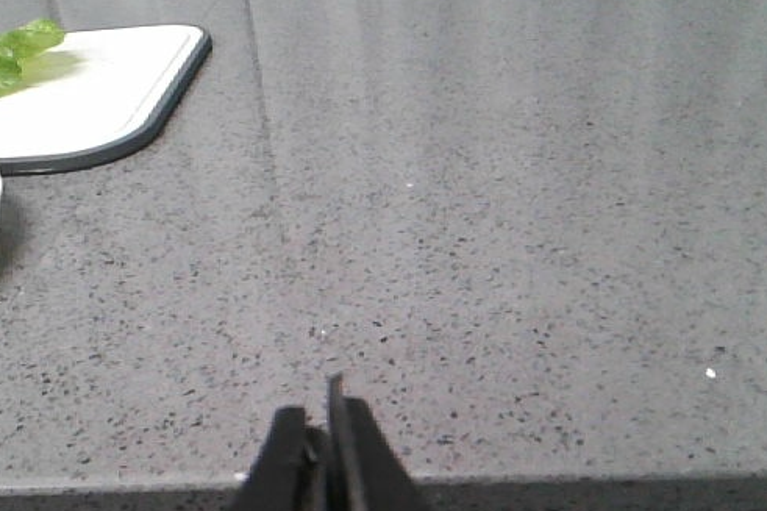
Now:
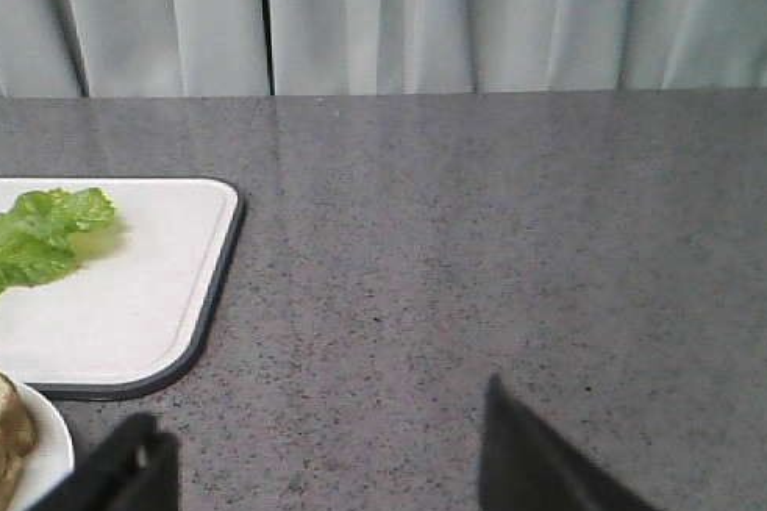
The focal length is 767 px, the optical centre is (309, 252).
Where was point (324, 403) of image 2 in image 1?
[293, 158]
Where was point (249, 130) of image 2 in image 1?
[218, 0]
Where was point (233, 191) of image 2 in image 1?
[198, 29]
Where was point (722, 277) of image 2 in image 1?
[730, 45]
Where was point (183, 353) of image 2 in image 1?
[139, 127]
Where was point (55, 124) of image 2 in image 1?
[15, 12]
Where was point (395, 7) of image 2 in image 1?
out of view
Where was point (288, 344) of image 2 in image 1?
[254, 124]
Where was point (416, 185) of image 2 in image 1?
[395, 18]
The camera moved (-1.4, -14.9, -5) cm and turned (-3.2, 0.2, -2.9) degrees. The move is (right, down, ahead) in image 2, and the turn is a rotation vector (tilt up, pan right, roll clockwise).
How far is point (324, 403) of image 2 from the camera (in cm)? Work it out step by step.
In image 1: (293, 158)
Lens distortion: small
With the camera's turn undone = (293, 158) rotated by (3.2, -0.2, 2.9) degrees = (296, 113)
Disparity in y = 113 - 403 = -290 px
Pixels from centre = 113 - 252 = -139 px
Depth = (focal length * move down - pixels from centre * move ahead) / disparity = (767 * (-14.9) - (-139) * (-5)) / (-290) = (-11428.3 - 695) / (-290) = -12123.3 / (-290) = 41.8 cm
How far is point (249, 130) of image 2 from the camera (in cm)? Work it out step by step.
In image 1: (218, 0)
Lens distortion: small
With the camera's turn undone = (218, 0) rotated by (3.2, -0.2, 2.9) degrees = (228, -53)
Disparity in y = -53 - 130 = -183 px
Pixels from centre = -53 - 252 = -305 px
Depth = (focal length * move down - pixels from centre * move ahead) / disparity = (767 * (-14.9) - (-305) * (-5)) / (-183) = (-11428.3 - 1525) / (-183) = -12953.3 / (-183) = 70.8 cm
